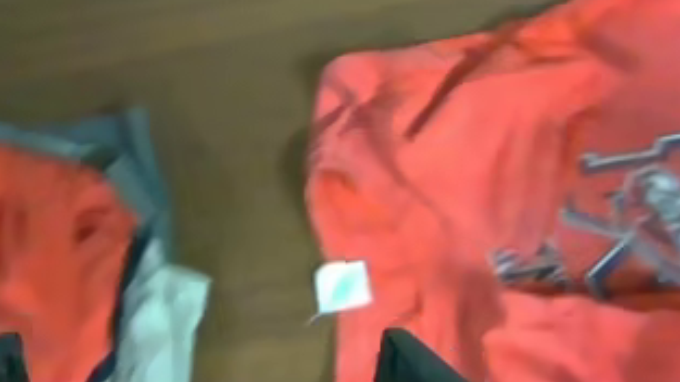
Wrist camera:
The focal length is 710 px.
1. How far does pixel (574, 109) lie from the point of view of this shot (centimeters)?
About 59.6 cm
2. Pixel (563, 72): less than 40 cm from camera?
No
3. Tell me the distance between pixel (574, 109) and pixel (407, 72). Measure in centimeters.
About 13.2 cm
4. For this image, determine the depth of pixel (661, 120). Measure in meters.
About 0.590 m
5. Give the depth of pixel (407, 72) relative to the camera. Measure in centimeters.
About 61.0 cm
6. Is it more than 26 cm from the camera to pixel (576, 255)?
Yes
